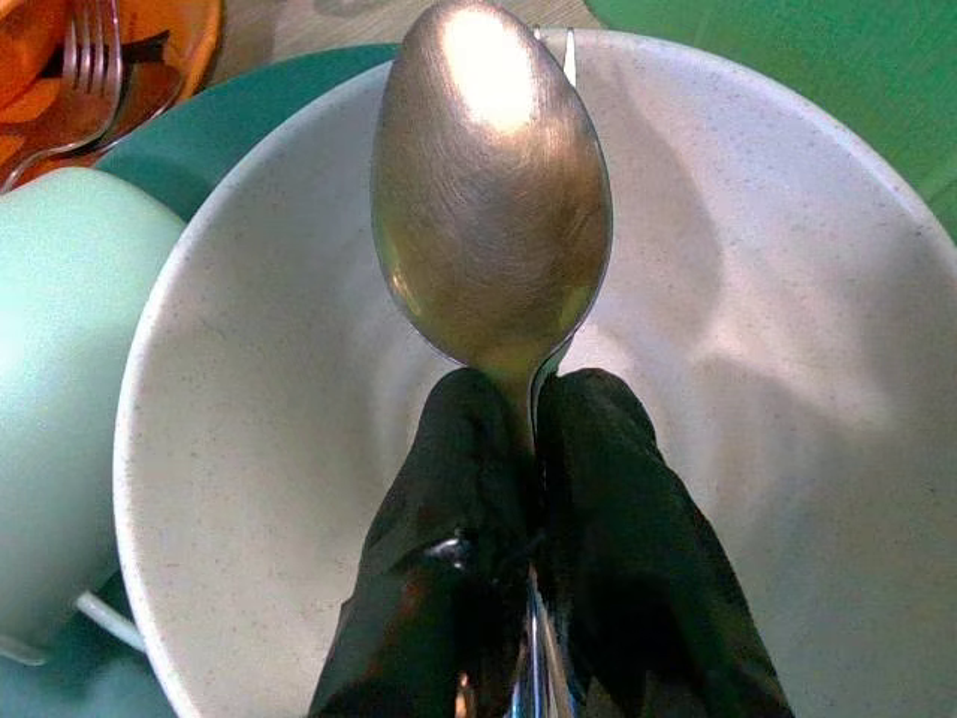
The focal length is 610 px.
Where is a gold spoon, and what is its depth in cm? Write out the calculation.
Position in the image: (491, 180)
Edges: (374, 226), (610, 226)
Size in the image = 610 − 374 = 236 px
Physical size ≈ 3.8 cm
Depth = focal length × physical size / size in the image = 610 × 3.8 / 236 = 9.8 cm
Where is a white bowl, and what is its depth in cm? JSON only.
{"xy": [778, 374], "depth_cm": 13.0}
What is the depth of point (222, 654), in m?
0.103
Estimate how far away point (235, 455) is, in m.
0.121
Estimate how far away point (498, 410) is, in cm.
8.3
